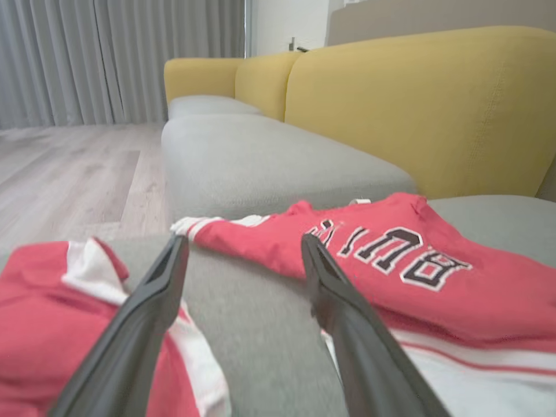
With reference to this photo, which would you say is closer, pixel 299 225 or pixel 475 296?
pixel 475 296

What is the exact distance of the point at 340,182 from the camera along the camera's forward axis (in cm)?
65.5

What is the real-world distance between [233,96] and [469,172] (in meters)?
2.280

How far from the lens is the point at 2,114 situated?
8.514ft

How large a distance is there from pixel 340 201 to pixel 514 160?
424 mm

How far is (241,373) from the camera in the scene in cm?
17.8

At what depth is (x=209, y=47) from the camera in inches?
123.90

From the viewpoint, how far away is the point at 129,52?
9.414 ft

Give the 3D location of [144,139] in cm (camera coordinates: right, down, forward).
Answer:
(-118.3, -61.9, 241.4)

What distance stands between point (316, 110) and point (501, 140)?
2.448 feet

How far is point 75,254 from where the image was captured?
22.1cm

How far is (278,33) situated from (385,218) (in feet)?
8.087

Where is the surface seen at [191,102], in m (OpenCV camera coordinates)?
(-0.638, -0.785, 2.055)

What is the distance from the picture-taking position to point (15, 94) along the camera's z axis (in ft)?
8.507

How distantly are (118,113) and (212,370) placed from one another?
3.583 m

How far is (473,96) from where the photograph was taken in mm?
663

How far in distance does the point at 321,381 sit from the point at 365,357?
0.457 ft

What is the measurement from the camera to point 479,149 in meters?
0.681

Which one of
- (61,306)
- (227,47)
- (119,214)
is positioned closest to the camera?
(61,306)

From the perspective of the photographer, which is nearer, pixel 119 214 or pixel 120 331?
pixel 120 331

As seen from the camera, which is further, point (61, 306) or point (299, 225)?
point (299, 225)

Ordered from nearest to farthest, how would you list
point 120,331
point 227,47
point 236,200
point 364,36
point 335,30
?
1. point 120,331
2. point 236,200
3. point 364,36
4. point 335,30
5. point 227,47

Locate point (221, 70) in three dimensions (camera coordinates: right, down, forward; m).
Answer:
(-0.502, -1.226, 2.511)
